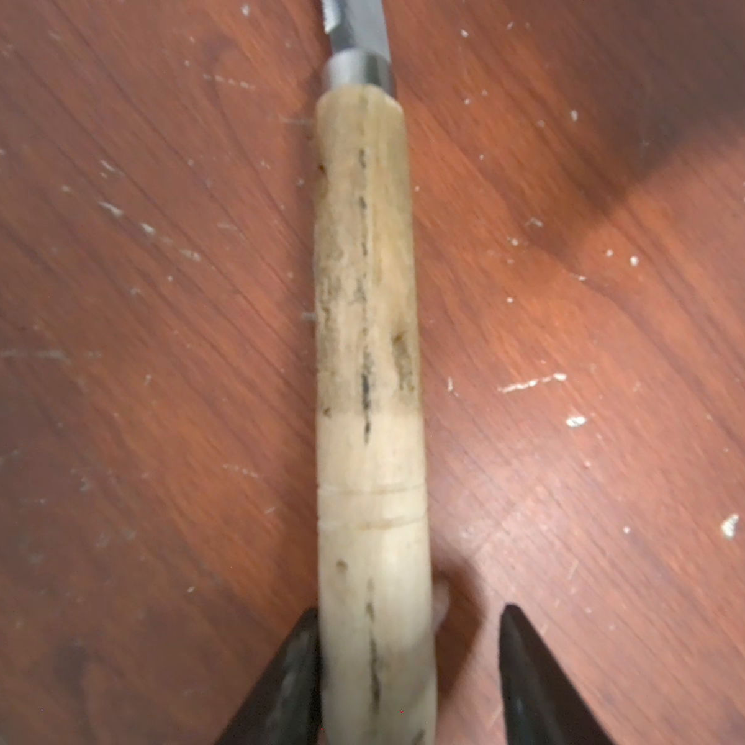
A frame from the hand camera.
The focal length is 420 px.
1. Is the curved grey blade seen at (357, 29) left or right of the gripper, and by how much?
left by 1.4 centimetres
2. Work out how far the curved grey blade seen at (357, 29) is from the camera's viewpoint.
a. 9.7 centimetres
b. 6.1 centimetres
a. 9.7 centimetres
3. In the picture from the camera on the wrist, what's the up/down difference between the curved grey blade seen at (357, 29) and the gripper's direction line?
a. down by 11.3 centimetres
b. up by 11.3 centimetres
b. up by 11.3 centimetres
